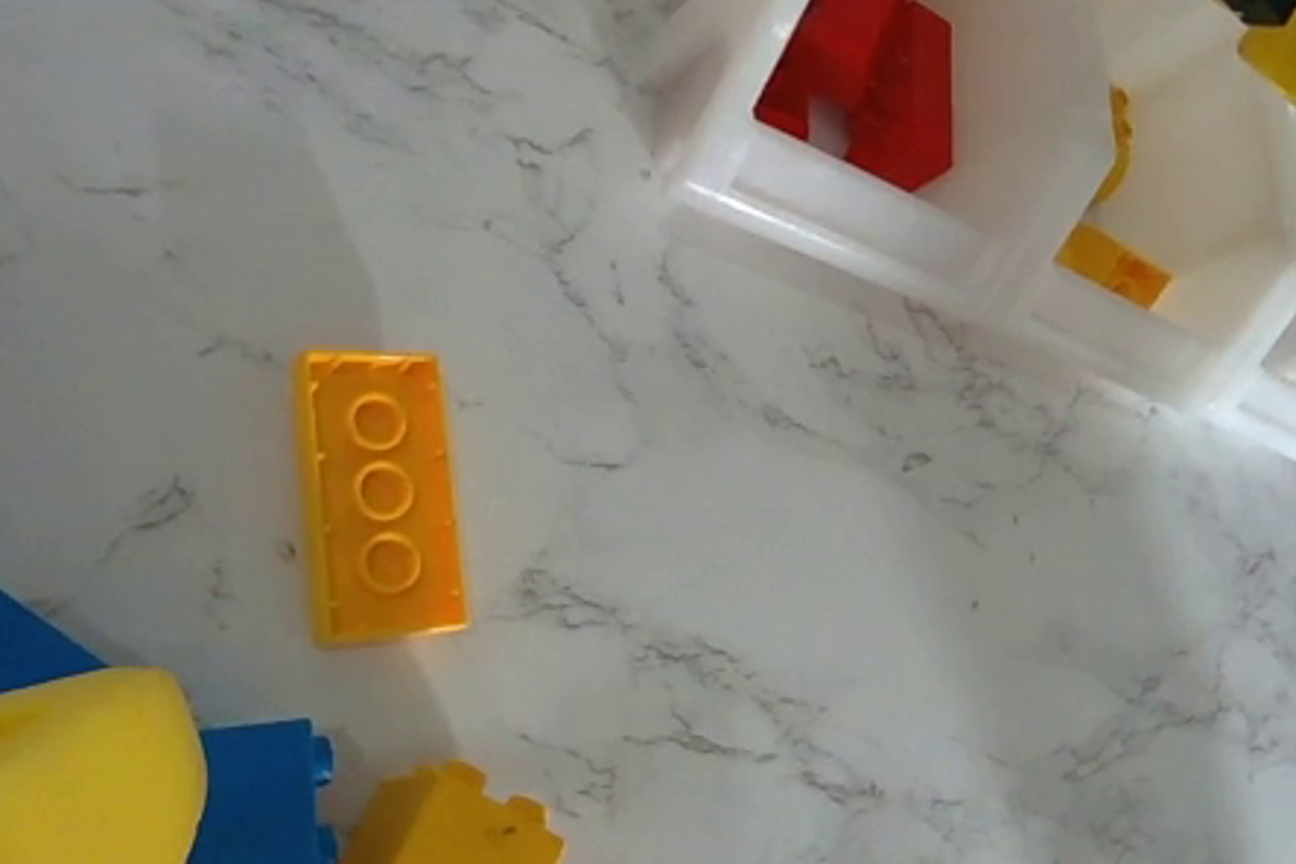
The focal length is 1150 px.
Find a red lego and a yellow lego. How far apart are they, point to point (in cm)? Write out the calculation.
Red lego: pixel (900, 129), depth ≈ 37.8 cm
Yellow lego: pixel (375, 442), depth ≈ 25.3 cm
Offset in the image plane ≈ 16.4 cm
Depth offset = 37.8 - 25.3 = 12.5 cm
Straight-line distance = √(offset in the image plane² + depth offset²) = √(16.4² + 12.5²) = 20.6 cm
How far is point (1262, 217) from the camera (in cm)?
42.9
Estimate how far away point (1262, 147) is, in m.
0.439
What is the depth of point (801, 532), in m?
0.337
